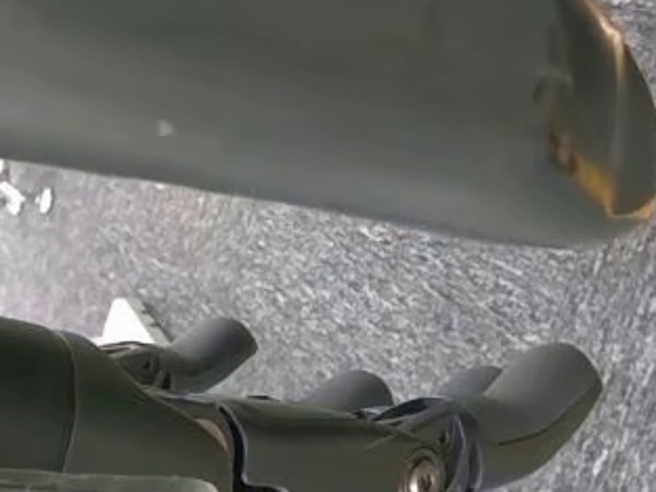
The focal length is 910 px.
Check whether the spot at pixel <485, 294> lies at a greater depth than the spot at pixel <610, 436>. Yes.
Report the point-to-point distance between the spot at pixel <610, 436> and the spot at pixel <225, 271>. 69.9 cm.
Tell me the distance from the viewpoint to the spot at pixel <604, 306>. 78.8 cm.
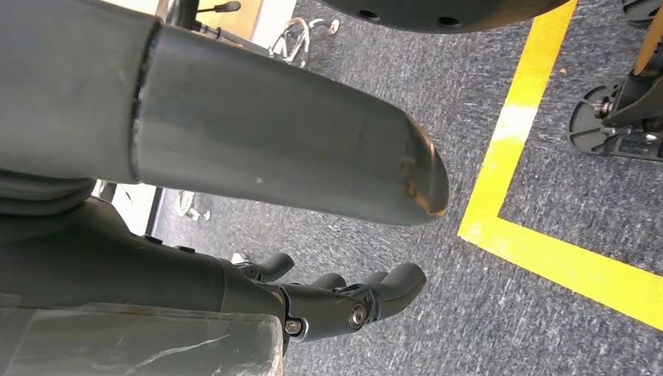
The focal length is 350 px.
Check whether the spot at pixel <628, 206> lies at a greater depth than the spot at pixel <450, 72>. No.
Report the point-to-point distance between the spot at pixel <633, 243> and the spot at pixel <639, 330>. 12.1 cm.
Tell me the distance from the viewpoint to the spot at pixel <639, 330>. 47.7 cm.
